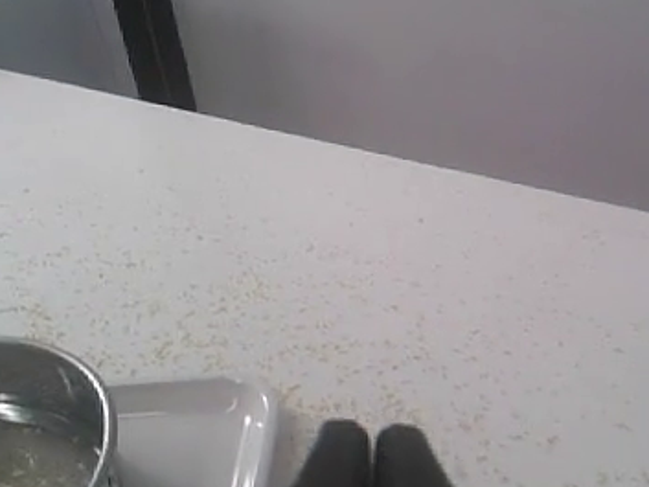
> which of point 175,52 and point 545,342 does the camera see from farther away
point 175,52
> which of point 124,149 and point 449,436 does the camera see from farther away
point 124,149
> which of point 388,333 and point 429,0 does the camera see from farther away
point 429,0
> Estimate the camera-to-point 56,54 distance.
about 153.8 centimeters
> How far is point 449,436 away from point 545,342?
about 8.4 centimeters
